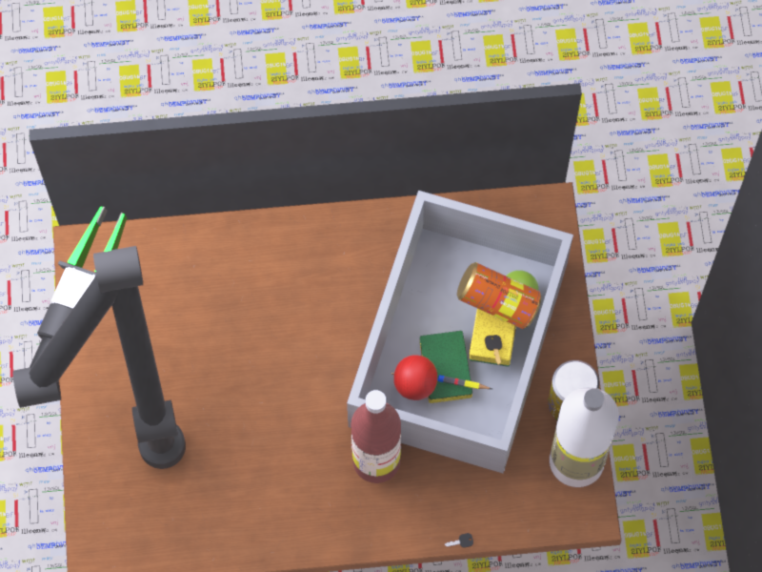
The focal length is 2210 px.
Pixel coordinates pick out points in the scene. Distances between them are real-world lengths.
1. Distance, the spot at pixel [409, 32] to the spot at pixel [353, 238]? A rough figure will do.
Roughly 1.1 m
2. How far away from the viewer does the bottle located at [376, 439] sit? A rough figure will do.
Roughly 3.3 m
3. Which is closer to the camera if you compare the spot at pixel [684, 39] and the pencil located at [462, 382]?
The pencil located at [462, 382]
